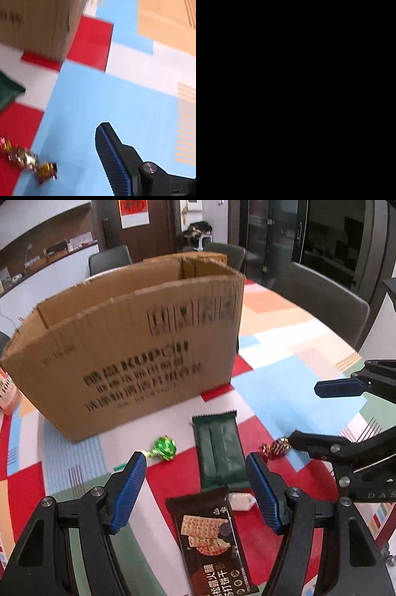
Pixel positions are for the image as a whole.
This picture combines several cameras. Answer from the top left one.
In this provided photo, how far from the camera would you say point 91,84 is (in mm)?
230

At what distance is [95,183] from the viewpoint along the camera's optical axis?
0.187 meters

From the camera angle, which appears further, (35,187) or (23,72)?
(23,72)

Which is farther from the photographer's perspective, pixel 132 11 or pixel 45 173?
pixel 132 11

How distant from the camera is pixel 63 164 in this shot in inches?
7.33

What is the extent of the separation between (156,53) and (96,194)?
0.193 m

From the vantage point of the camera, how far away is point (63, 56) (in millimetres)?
214

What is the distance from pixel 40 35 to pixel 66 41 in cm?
2.6

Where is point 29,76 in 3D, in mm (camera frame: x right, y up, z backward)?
(-72, 22, -213)

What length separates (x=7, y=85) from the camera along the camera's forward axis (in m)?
0.191

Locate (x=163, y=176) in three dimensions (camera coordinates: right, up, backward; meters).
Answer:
(0.029, -0.033, -0.082)

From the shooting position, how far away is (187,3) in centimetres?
36.6

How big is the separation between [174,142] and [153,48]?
0.419 feet

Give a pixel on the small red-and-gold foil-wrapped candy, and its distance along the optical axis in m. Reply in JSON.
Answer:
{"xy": [26, 158], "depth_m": 0.160}

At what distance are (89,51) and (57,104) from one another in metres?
0.080

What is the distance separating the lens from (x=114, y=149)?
4.04 inches

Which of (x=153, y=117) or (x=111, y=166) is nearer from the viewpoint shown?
(x=111, y=166)

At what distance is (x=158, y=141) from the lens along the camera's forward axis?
0.223 m
